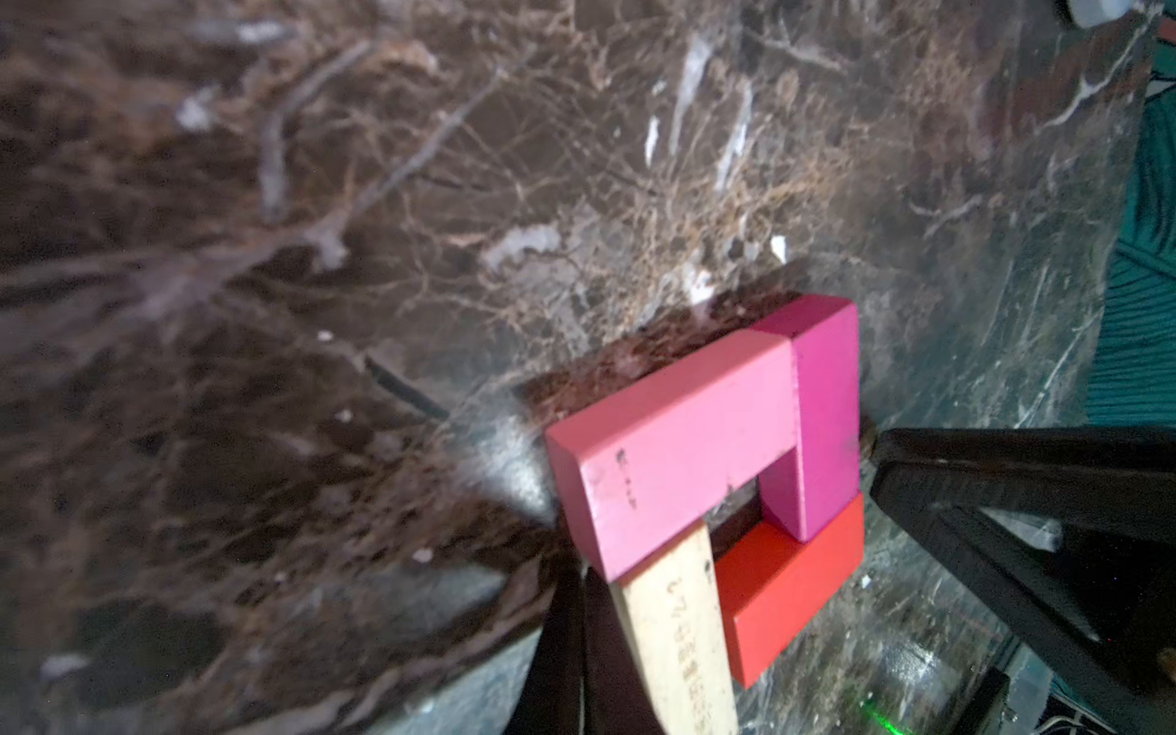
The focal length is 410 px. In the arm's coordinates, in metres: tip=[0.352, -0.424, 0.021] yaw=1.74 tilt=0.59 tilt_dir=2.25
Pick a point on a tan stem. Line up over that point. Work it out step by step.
Tan stem: at (682, 636)
Going straight down, the gripper lands at: (572, 583)
Gap right in the image ≈ 0.021 m
Gap up in the image ≈ -0.012 m
Image right, in the arm's axes = (cos(yaw), sin(yaw)) = (cos(1.74), sin(1.74)) = (-0.168, 0.986)
Image up, in the arm's axes = (-sin(yaw), cos(yaw)) = (-0.986, -0.168)
Move = gap right × image right + gap up × image up = 0.021 × (-0.168, 0.986) + (-0.012) × (-0.986, -0.168) = (0.008, 0.023) m
New position = tip + move = (0.352, -0.424) + (0.008, 0.023) = (0.360, -0.401) m
Distance to move = √(0.008² + 0.023²) = 0.024 m
Lined up before moving (within 0.02 m)? 0.024 ≥ 0.02, so no
